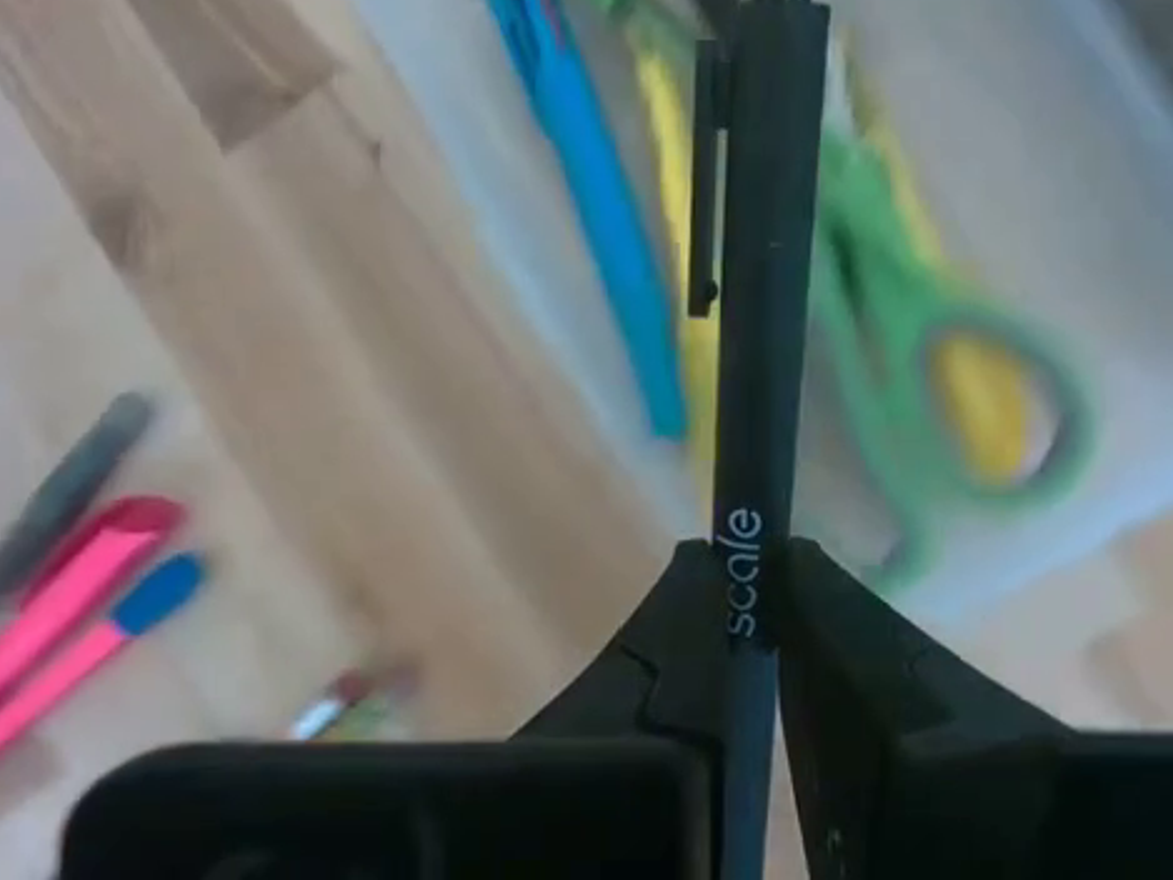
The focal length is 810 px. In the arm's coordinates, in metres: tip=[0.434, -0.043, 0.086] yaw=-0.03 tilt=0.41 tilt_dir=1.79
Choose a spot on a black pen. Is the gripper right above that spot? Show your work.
Black pen: pixel (754, 278)
Going straight down, the gripper lands at: (744, 520)
Gap right in the image ≈ 0.002 m
Gap up in the image ≈ 0.035 m
Image right, in the arm's axes = (cos(yaw), sin(yaw)) = (cos(-0.03), sin(-0.03)) = (1.000, -0.030)
Image up, in the arm's axes = (-sin(yaw), cos(yaw)) = (0.030, 1.000)
Move = gap right × image right + gap up × image up = 0.002 × (1.000, -0.030) + 0.035 × (0.030, 1.000) = (0.003, 0.035) m
Target = tip + move = (0.434, -0.043) + (0.003, 0.035) = (0.437, -0.008) m
Length of the move = √(0.003² + 0.035²) = 0.035 m
Lined up (within 0.02 m)? 0.035 ≥ 0.02, so no
